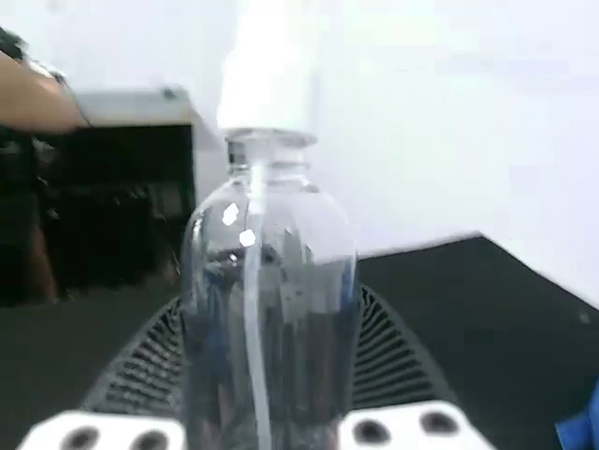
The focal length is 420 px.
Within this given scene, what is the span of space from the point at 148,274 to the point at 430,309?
5.029 feet

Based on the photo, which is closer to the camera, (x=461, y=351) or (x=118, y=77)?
(x=461, y=351)

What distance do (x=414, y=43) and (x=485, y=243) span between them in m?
0.300

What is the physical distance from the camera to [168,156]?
65.40 inches

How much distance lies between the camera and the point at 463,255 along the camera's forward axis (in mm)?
508

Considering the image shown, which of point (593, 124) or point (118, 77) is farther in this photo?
point (118, 77)

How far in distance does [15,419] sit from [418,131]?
0.592 m

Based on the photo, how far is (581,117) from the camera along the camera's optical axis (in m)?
0.424

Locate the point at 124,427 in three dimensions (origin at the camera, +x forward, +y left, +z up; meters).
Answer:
(0.075, 0.030, -0.037)

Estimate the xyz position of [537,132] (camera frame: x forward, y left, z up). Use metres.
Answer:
(0.473, -0.270, 0.096)

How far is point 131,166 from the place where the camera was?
1.596 meters

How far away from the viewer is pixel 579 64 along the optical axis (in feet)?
1.345

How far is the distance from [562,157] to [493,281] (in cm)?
15.1

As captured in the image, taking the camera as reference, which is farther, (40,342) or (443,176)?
(443,176)

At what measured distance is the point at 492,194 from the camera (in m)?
0.551

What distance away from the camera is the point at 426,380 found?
0.086m

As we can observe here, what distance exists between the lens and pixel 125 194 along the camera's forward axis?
1607 mm
